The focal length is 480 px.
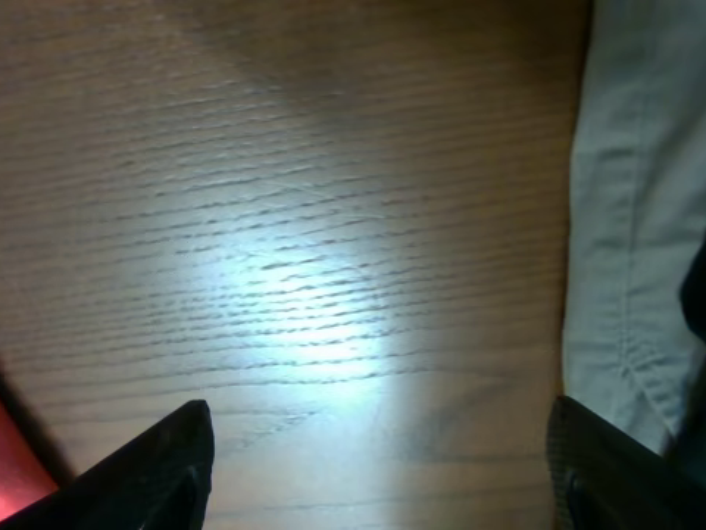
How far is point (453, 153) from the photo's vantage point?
0.16 meters

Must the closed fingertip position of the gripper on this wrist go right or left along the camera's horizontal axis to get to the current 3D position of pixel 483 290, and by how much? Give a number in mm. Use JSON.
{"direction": "right", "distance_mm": 47}

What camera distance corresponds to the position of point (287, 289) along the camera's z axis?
0.596 feet

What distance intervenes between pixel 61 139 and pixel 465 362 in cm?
16.8

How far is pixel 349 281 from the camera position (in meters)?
0.18

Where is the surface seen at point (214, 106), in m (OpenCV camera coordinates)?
(-0.043, -0.050, 0.152)

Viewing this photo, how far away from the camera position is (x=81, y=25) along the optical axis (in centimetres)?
14.1

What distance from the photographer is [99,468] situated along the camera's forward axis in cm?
6.9

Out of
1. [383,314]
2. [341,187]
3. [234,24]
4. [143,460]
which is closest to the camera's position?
[143,460]

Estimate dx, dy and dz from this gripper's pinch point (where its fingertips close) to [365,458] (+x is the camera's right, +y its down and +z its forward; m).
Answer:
(0.002, 0.056, 0.128)

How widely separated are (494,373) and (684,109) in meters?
0.12

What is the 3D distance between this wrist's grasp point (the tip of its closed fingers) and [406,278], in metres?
0.09

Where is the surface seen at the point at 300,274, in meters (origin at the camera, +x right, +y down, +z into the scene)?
(-0.019, 0.004, 0.179)

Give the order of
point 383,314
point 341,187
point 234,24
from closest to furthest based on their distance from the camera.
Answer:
point 234,24 → point 341,187 → point 383,314

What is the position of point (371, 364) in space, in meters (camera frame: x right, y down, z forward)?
(0.008, 0.041, 0.199)

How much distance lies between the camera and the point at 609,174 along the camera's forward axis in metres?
0.15

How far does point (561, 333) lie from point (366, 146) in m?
0.11

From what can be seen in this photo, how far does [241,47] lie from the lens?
0.14 m

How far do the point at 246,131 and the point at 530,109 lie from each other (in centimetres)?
9.4

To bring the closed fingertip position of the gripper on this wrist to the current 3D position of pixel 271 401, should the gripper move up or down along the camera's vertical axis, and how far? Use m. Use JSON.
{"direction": "down", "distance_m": 0.023}

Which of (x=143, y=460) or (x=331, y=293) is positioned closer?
(x=143, y=460)

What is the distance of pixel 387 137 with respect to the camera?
15.8 centimetres

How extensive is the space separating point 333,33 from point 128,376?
0.15 m

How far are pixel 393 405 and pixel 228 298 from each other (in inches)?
3.36

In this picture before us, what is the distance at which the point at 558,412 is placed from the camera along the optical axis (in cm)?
8.8

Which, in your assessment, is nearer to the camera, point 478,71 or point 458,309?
point 478,71
